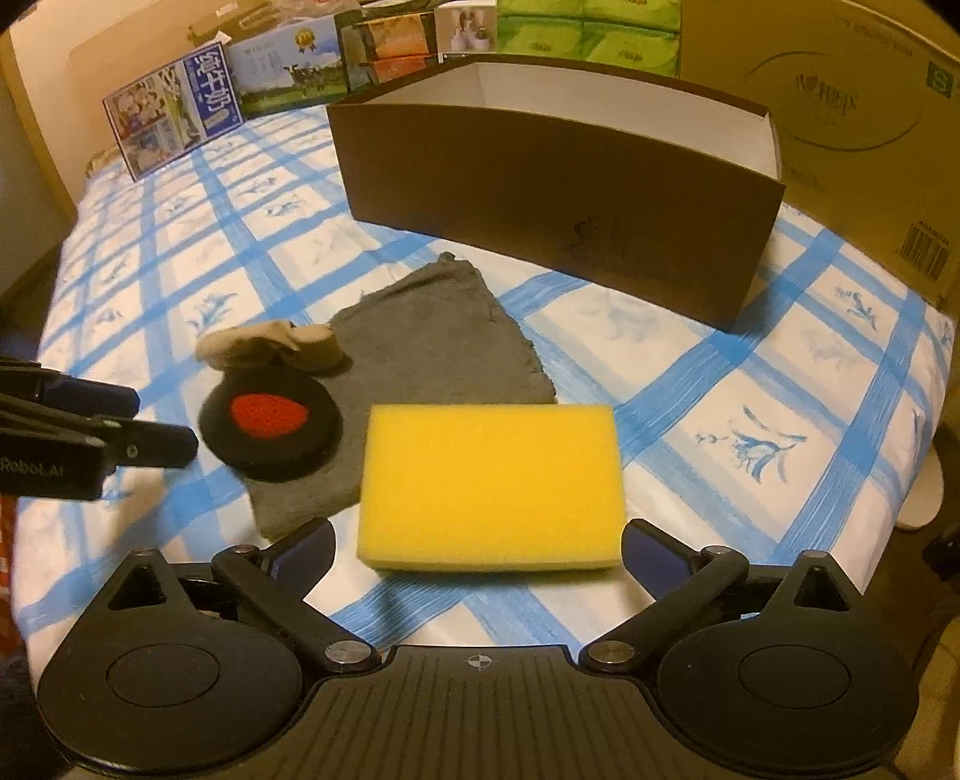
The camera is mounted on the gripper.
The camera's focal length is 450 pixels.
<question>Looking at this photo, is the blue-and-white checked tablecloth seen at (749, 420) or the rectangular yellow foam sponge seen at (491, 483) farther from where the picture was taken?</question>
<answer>blue-and-white checked tablecloth</answer>
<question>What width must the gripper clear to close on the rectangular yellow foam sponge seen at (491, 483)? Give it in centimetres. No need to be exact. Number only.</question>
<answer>7</answer>
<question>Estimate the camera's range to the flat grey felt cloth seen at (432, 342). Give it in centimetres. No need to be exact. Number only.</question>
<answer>27</answer>
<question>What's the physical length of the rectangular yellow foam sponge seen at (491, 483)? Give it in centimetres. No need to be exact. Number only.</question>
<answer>11</answer>
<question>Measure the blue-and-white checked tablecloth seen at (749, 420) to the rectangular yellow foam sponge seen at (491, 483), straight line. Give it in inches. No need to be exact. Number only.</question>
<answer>7</answer>
